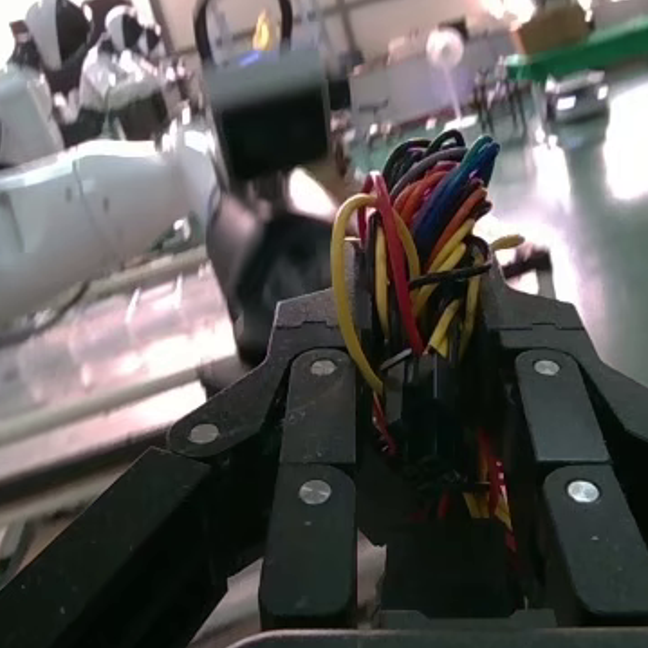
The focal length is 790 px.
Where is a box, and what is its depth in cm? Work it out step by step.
Pixel: (553, 31)
Edge pixels: (513, 40), (586, 19)
Apparent size = sqrt((586 - 513)^2 + (40 - 19)^2) = 76 px
Real size ≈ 54.9 cm
Depth = focal length * real size / apparent size = 790 * 54.9 / 76 = 570.7 cm
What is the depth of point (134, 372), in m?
1.253
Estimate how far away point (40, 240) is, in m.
0.554
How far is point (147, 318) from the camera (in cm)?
147.9
